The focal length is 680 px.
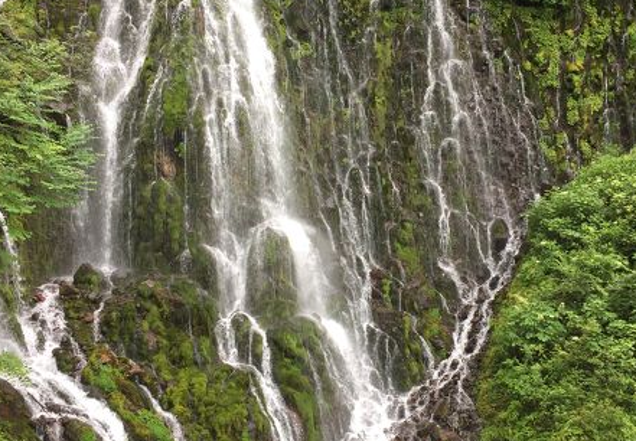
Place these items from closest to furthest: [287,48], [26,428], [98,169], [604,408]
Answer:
[26,428] < [604,408] < [98,169] < [287,48]

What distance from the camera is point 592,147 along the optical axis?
1747cm

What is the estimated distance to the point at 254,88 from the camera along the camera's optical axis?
14.5 meters

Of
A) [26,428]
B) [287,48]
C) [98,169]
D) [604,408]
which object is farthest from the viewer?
[287,48]

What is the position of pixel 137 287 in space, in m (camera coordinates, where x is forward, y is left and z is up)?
(12.09, 3.11, -1.16)

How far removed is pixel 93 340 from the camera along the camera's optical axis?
37.3 ft

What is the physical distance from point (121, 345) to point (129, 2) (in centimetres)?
751

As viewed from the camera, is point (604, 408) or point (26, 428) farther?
point (604, 408)

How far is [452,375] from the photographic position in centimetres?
1334

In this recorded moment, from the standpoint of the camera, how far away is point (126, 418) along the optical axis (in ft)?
33.8

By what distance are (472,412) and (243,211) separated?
5771 millimetres

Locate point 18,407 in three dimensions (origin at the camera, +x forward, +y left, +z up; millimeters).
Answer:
(9202, 3875, -2414)

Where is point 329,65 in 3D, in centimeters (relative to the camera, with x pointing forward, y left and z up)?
(1601, -28, 366)

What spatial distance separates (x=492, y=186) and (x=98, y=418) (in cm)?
1024

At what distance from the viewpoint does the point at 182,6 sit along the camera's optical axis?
14.5 meters

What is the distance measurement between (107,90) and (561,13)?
12347 mm

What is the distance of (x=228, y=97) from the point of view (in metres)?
14.1

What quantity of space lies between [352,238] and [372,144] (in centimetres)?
246

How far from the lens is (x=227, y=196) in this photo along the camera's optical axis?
43.8ft

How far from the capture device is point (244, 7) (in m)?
15.4

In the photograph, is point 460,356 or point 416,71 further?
point 416,71

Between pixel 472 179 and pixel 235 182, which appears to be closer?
pixel 235 182

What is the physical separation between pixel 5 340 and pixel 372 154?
27.6 feet
